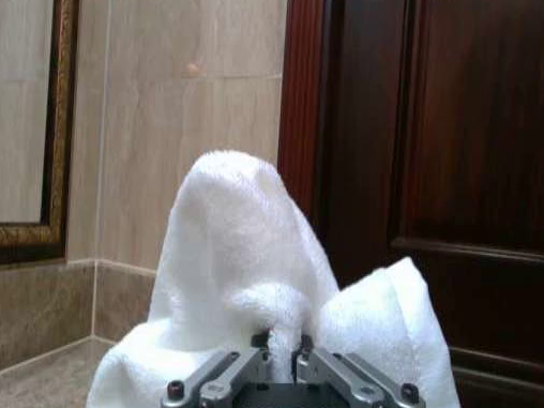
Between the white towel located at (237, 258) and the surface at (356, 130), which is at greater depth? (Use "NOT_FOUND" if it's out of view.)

the surface at (356, 130)

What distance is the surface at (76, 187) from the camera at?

683 mm

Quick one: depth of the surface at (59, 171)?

607 mm

